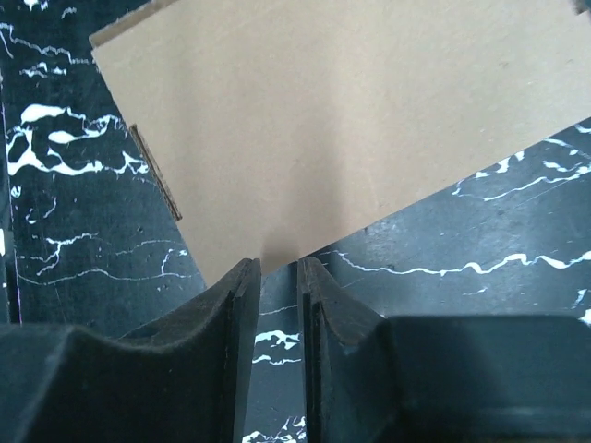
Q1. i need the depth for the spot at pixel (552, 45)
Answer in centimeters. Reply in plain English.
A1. I'd say 14.7 cm.

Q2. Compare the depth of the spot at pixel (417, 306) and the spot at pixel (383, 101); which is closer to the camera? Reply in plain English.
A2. Looks like the spot at pixel (383, 101).

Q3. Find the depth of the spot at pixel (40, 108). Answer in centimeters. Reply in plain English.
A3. The spot at pixel (40, 108) sits about 20.6 cm away.

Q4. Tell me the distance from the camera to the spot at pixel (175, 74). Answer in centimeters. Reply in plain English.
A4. That's 16.2 cm.

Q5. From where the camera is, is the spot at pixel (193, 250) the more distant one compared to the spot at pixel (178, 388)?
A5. yes

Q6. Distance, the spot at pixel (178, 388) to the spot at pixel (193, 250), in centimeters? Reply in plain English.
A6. Estimated: 12.0 cm.

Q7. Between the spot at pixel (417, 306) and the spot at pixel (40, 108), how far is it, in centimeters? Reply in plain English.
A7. Approximately 24.0 cm.

